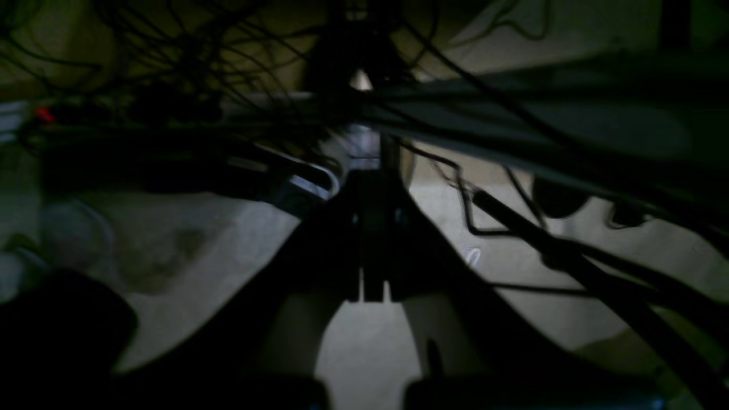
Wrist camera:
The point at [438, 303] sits 0.071m from the camera.
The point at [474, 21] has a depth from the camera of 0.553m.
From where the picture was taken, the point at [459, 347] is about 0.062m away.
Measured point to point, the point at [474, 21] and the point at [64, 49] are 0.690m apart.
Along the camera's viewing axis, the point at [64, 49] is 0.491m out.
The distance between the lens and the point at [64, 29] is 0.484m.
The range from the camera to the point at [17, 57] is 0.479m.
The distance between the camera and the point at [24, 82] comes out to 0.490m.
